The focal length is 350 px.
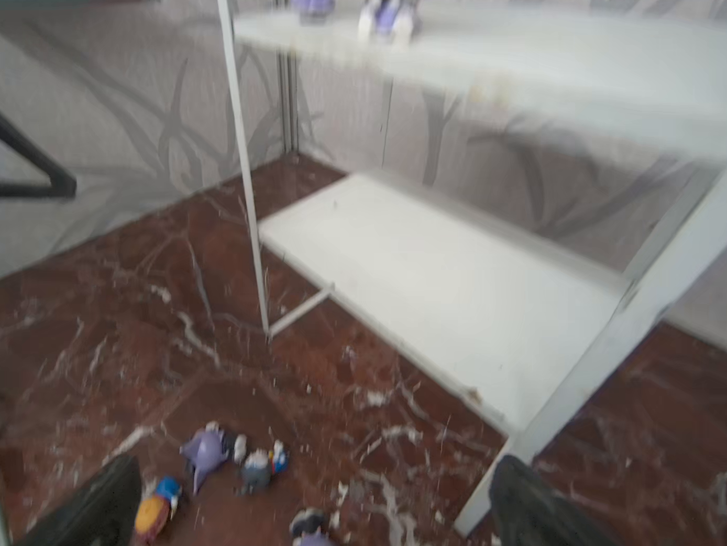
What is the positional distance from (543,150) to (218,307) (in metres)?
0.540

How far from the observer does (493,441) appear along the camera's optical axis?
1.310 feet

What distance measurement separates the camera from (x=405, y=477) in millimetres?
362

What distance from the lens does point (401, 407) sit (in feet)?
1.359

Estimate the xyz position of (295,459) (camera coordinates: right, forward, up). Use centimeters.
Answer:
(-7.3, 35.9, -17.9)

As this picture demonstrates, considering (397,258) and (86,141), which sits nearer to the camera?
(397,258)

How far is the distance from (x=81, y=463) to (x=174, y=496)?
117mm

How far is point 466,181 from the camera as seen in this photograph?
0.687 m

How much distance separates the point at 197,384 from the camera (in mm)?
404

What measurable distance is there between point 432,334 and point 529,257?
0.139m

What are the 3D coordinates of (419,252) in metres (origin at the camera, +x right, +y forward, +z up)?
(0.050, 0.349, 0.019)

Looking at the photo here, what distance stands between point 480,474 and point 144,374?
1.279ft

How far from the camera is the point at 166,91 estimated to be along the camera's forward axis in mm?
631

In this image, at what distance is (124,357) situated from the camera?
0.415 m

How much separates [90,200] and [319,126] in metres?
0.519

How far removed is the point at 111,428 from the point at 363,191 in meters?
0.378

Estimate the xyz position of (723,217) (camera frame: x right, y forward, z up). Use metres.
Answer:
(0.108, 0.127, 0.016)

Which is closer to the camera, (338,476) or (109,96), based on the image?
(338,476)

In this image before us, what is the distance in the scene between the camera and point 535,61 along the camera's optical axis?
0.169m

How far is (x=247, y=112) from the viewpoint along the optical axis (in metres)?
0.791

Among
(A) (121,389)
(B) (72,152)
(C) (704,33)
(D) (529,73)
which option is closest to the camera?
(D) (529,73)

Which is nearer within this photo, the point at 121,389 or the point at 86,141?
the point at 121,389

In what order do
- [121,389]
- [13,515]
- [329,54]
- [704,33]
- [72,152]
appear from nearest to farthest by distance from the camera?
[329,54], [704,33], [13,515], [121,389], [72,152]
